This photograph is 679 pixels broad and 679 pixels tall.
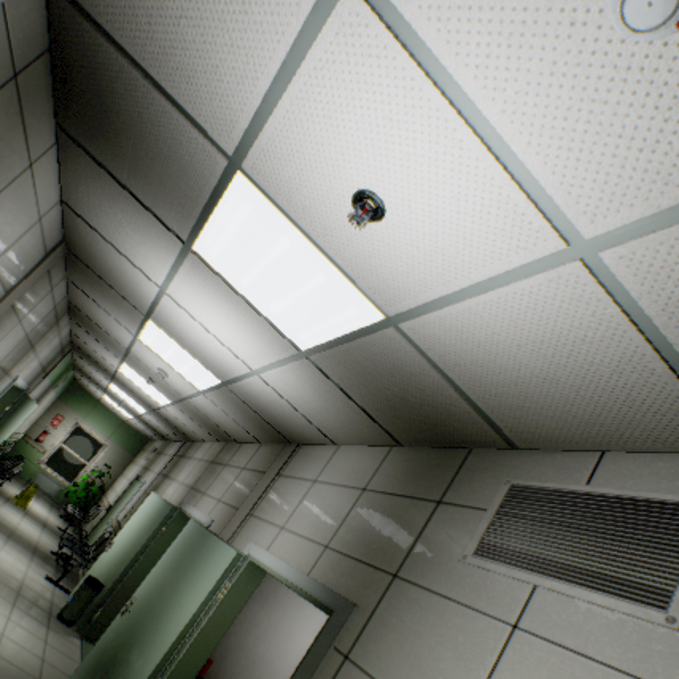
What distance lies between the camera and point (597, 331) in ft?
6.12

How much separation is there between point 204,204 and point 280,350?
1.22 metres

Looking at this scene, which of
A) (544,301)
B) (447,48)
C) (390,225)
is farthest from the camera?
(390,225)

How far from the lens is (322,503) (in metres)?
3.90

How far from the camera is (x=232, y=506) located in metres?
5.33

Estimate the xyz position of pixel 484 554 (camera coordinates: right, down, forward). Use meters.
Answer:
(0.66, 1.01, 2.37)

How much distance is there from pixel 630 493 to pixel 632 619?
0.52 meters

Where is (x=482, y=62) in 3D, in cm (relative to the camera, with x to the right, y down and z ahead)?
(34, -67, 142)

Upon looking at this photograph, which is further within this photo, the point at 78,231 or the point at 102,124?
the point at 78,231

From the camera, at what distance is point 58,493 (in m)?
14.1

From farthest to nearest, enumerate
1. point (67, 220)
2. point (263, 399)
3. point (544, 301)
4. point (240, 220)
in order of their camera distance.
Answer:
point (263, 399) > point (67, 220) > point (240, 220) > point (544, 301)

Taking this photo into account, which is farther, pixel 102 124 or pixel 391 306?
pixel 102 124

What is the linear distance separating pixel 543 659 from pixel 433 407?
1.37 meters

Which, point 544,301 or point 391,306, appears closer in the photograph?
point 544,301

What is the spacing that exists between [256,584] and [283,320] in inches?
93.5

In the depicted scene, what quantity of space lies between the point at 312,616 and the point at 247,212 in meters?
4.29

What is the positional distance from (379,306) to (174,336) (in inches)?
116

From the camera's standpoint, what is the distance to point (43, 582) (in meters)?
6.85

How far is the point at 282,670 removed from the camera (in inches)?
186

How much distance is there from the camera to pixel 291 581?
330 cm

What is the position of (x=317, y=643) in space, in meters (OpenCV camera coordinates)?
(-0.12, 1.69, 2.64)

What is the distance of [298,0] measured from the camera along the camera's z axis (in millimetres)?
1560

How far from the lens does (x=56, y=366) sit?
9.45 metres
